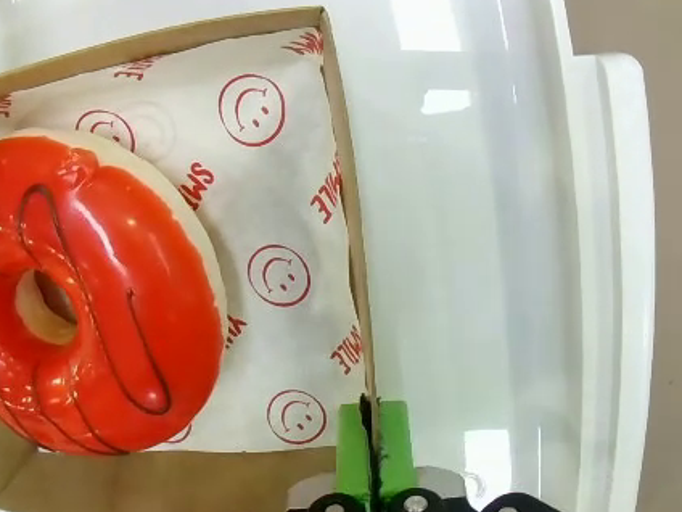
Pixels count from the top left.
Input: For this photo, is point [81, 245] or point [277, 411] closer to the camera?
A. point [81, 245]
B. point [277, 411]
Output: A
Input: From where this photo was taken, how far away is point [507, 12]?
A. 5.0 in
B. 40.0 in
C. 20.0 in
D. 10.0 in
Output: A
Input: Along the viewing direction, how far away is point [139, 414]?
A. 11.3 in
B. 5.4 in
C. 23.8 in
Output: B
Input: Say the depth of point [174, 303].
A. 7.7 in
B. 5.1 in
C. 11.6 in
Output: B
